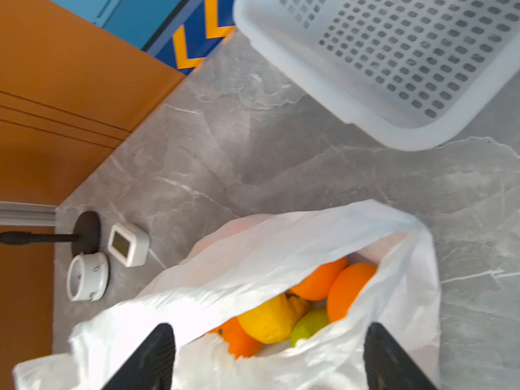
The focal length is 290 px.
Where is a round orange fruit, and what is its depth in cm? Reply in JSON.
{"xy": [314, 288], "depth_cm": 26.2}
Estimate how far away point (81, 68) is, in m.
0.497
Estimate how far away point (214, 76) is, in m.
0.492
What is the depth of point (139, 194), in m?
0.569
